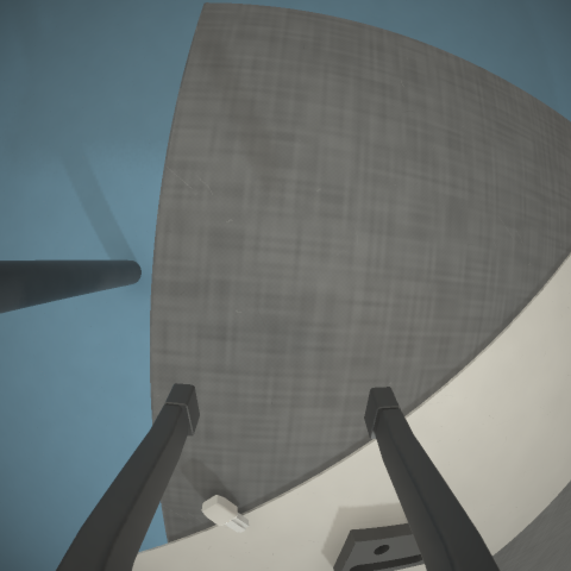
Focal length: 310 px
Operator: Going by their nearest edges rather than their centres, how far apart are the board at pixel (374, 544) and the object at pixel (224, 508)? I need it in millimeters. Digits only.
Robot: 85
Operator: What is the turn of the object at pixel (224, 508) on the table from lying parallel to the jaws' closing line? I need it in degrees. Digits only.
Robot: 49
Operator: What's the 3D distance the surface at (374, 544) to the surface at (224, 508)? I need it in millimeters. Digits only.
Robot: 128
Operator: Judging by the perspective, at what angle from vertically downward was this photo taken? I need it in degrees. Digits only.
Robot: 8
